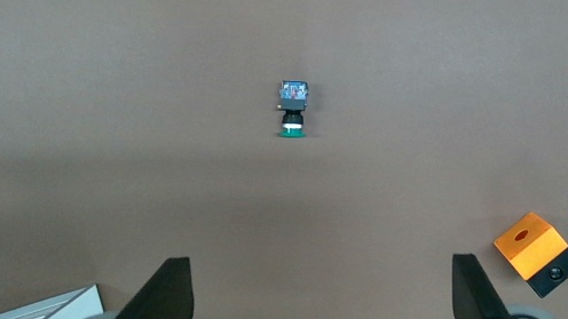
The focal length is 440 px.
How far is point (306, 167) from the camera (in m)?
0.643
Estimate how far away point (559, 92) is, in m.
0.628
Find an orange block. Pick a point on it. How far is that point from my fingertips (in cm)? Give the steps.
Where the fingertips would meet: at (322, 263), depth ~ 16.4 cm
Orange block: at (530, 244), depth ~ 56.4 cm
Ahead = object depth - fingertip depth = 56.4 - 16.4 = 40.0 cm
Right of the fingertips ~ 24.0 cm
Down from the fingertips ~ 12.2 cm
Distance = sqrt(ahead**2 + right**2 + down**2) = sqrt(40.0**2 + 24.0**2 + 12.2**2) = 48.2 cm
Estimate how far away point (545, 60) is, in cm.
62.7
